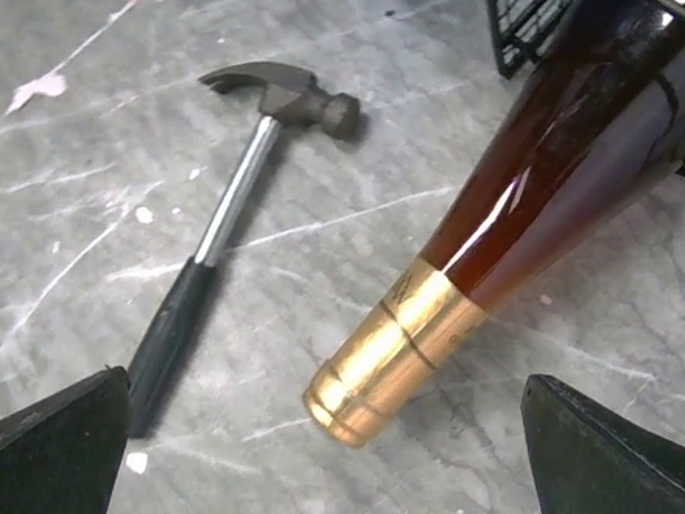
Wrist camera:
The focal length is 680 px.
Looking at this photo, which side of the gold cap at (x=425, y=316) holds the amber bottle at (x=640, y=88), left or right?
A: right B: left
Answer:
A: right
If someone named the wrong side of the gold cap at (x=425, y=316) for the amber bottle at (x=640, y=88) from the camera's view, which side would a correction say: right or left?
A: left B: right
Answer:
B: right
